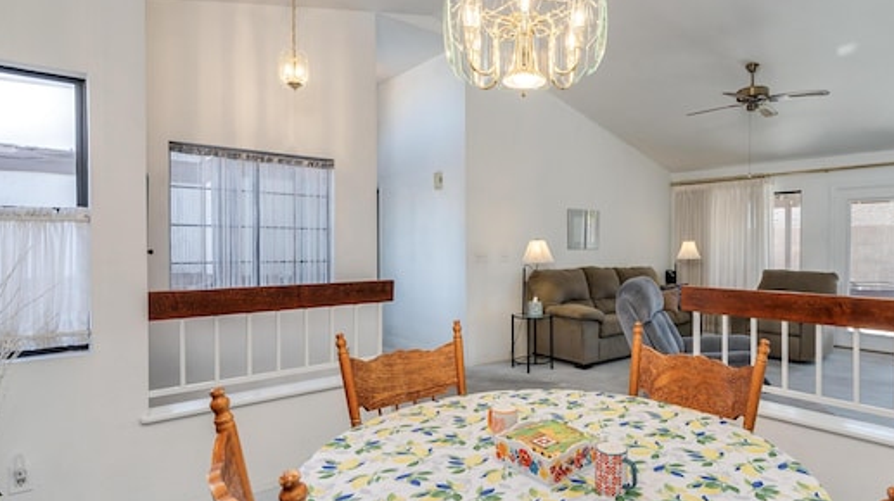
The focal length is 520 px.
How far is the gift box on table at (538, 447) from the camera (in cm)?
118.9
